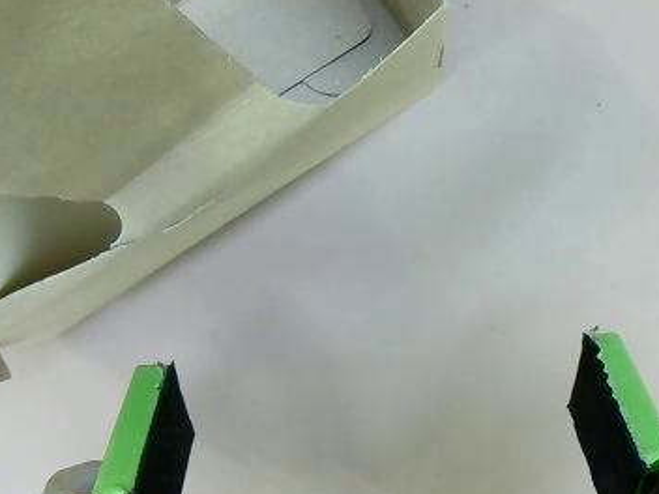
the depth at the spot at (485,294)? Roughly 234 millimetres.
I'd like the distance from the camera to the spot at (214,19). Roughly 248 millimetres.
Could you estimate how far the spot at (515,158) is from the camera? Roughly 232 millimetres.
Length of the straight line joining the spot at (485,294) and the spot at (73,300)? Roughly 142 millimetres.
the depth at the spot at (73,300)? Roughly 218 millimetres.
